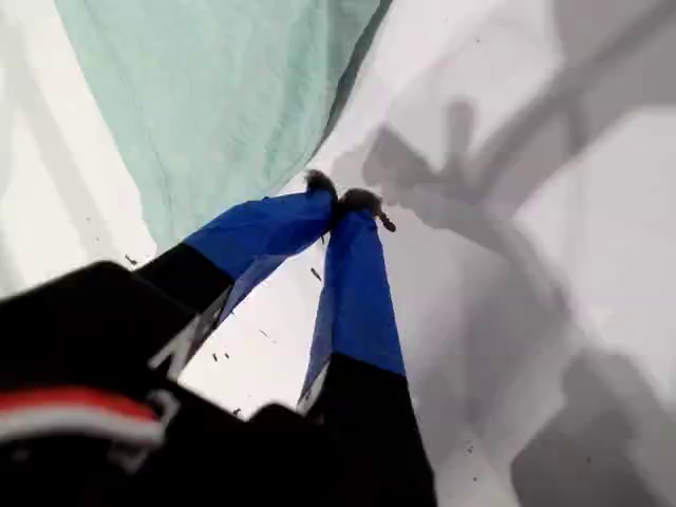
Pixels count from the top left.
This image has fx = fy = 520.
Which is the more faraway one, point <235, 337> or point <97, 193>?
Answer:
Point <97, 193>
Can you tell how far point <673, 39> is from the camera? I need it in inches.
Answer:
Approximately 4.6 inches
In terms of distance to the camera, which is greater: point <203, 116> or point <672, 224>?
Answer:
Point <203, 116>
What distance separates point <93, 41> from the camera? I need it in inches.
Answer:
Approximately 9.7 inches
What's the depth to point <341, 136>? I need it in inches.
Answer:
Approximately 7.1 inches
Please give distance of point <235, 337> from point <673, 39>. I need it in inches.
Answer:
Approximately 7.9 inches
